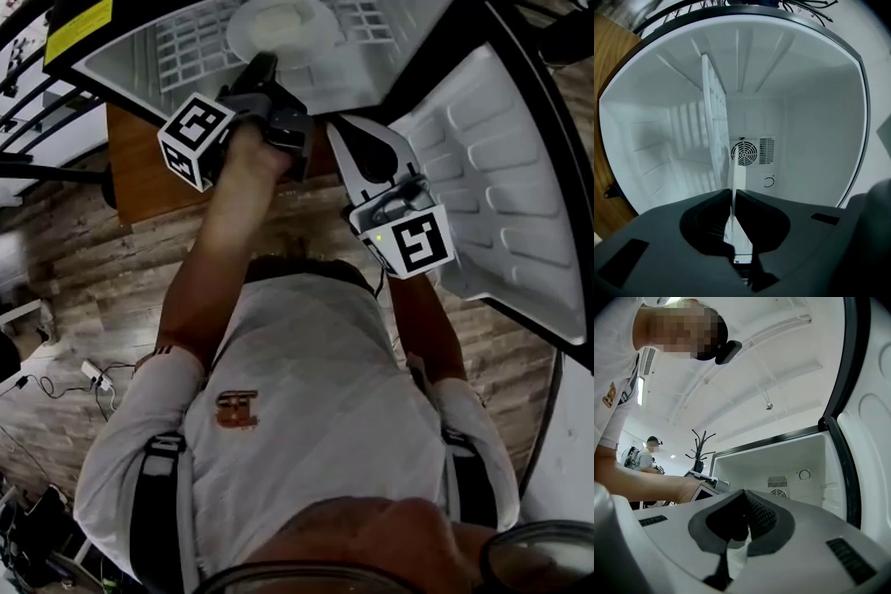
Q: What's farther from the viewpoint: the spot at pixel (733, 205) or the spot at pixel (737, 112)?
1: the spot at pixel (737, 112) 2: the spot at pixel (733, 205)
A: 1
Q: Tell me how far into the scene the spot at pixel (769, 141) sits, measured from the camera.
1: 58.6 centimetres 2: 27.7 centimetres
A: 2
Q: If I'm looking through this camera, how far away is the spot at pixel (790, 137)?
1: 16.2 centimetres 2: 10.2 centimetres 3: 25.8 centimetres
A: 3
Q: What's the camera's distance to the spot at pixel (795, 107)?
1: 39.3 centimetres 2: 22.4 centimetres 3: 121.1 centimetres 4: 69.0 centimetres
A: 2
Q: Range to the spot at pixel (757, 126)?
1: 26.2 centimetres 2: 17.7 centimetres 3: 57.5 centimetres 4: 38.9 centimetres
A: 1
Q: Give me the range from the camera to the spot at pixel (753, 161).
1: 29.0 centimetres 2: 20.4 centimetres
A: 1
